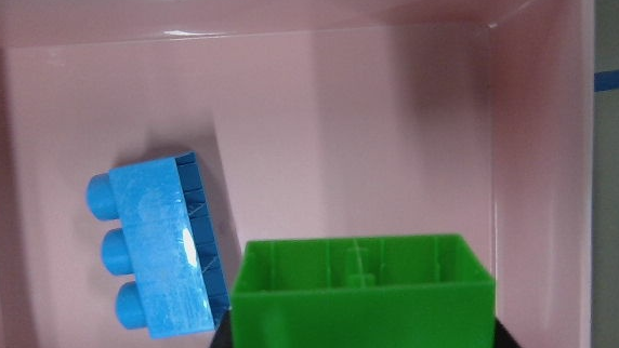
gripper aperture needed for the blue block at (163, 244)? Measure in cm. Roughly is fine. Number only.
6
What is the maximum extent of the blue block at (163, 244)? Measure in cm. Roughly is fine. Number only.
9
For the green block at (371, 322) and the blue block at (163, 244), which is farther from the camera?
blue block
